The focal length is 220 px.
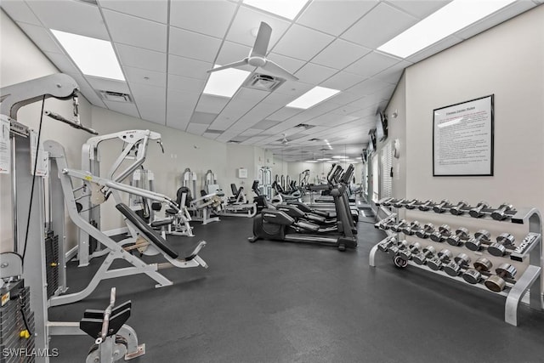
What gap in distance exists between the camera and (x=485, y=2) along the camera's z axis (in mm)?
1966

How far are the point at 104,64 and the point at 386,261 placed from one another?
4689mm

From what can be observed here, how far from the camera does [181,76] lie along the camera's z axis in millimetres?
3271

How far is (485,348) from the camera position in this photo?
5.06 ft

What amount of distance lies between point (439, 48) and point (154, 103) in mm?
4650

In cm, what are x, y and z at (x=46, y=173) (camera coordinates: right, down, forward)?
(-145, -5, 143)

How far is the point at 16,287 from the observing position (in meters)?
1.14

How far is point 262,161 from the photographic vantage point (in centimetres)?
1105

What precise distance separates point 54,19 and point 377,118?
547 cm

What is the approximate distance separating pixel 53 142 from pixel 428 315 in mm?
3900

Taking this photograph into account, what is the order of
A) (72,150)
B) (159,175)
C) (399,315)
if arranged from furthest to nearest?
(159,175), (72,150), (399,315)

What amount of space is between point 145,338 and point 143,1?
2747 mm

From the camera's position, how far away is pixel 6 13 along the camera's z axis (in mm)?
2074

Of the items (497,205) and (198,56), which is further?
(198,56)

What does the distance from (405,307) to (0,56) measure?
14.3ft

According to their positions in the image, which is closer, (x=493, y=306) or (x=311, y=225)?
(x=493, y=306)

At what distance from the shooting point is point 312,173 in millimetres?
13648

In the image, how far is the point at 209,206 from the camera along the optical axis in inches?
253

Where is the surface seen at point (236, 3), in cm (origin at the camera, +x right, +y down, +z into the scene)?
(-31, -157, 197)

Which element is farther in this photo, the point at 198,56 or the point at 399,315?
the point at 198,56

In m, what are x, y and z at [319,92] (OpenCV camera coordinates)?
(0.86, -1.63, 4.08)

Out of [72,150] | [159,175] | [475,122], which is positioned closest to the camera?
[475,122]

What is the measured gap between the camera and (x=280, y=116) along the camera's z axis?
5523 mm
